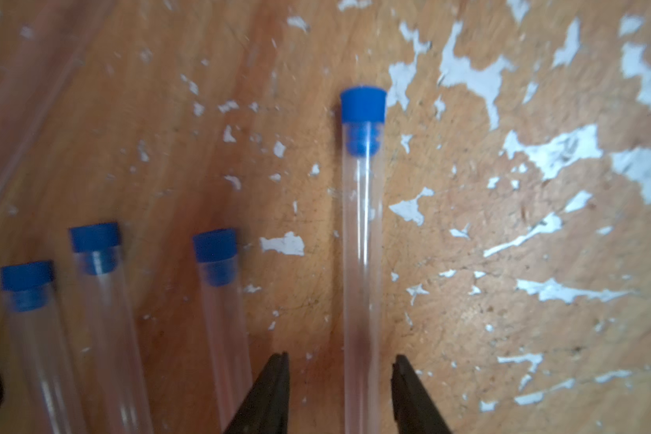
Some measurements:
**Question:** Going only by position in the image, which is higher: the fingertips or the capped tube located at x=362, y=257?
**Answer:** the capped tube located at x=362, y=257

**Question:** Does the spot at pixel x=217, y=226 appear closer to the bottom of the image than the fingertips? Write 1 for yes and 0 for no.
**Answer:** 0

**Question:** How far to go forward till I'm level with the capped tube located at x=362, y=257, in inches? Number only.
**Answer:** 1.1

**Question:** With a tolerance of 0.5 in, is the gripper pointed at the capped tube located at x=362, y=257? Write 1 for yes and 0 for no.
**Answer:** 0

